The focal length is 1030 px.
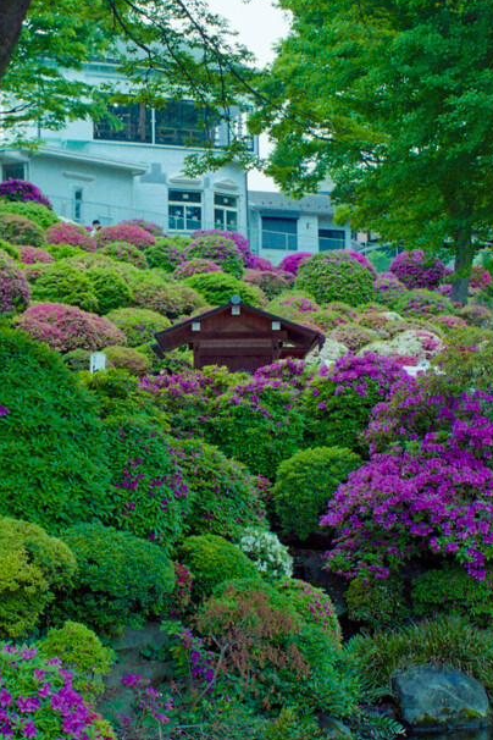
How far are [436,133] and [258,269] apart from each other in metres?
18.8

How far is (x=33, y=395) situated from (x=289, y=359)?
7794mm

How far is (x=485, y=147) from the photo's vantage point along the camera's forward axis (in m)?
14.0

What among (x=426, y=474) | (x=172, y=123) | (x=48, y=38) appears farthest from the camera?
(x=172, y=123)

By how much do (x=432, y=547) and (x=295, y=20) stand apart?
453 inches

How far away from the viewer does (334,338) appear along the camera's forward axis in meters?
25.1

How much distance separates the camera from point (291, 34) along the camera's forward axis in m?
20.3

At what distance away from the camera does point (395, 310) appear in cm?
3134

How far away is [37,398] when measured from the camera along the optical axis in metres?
8.24

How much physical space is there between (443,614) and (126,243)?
19.8 metres

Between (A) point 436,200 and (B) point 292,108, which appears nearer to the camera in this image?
(B) point 292,108

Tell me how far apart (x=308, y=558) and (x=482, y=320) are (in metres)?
19.7

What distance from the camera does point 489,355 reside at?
1193cm

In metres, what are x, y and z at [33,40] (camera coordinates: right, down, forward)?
(-2.85, -4.40, 13.49)

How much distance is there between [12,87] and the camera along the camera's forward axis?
1972 centimetres

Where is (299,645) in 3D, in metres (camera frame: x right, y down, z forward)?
(0.42, 2.23, 8.46)

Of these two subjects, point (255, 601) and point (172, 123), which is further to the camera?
point (172, 123)

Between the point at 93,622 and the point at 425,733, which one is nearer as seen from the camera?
the point at 93,622

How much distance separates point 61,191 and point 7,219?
39.5 ft

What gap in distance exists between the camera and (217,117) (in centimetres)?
1070

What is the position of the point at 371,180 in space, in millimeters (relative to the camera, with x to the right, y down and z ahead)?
(1829, -2787, 15151)

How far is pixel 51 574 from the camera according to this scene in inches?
260

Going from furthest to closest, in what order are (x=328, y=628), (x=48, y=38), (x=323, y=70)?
1. (x=323, y=70)
2. (x=48, y=38)
3. (x=328, y=628)
